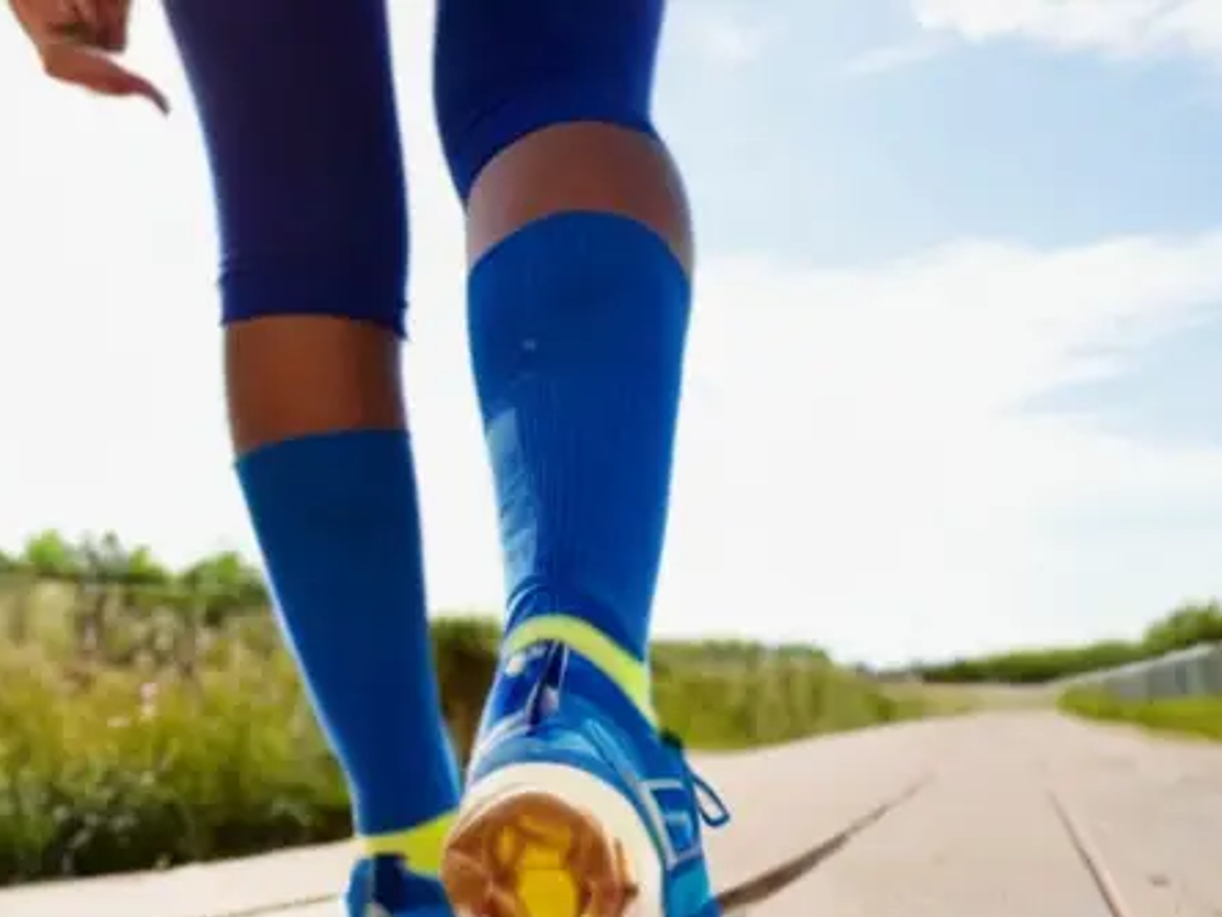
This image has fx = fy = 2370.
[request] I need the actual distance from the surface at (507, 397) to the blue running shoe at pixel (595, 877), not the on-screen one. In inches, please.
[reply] 10.7 in
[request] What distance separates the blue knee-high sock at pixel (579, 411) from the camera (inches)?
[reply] 44.4 in
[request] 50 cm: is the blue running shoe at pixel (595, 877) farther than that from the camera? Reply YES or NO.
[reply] YES
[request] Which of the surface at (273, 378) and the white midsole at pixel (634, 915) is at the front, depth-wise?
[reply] the white midsole at pixel (634, 915)
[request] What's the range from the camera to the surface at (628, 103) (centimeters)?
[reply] 120.5 cm
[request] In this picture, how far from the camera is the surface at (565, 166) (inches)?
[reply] 45.9 in
